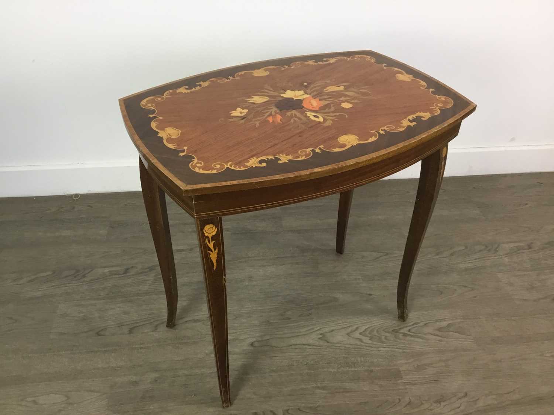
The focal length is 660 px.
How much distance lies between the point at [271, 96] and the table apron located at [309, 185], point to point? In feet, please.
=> 1.0 feet
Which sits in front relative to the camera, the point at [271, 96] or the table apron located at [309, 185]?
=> The table apron located at [309, 185]
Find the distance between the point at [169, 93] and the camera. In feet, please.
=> 4.7 feet
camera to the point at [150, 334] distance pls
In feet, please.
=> 5.4 feet
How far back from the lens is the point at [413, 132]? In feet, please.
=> 4.2 feet
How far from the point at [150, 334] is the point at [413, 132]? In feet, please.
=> 2.7 feet
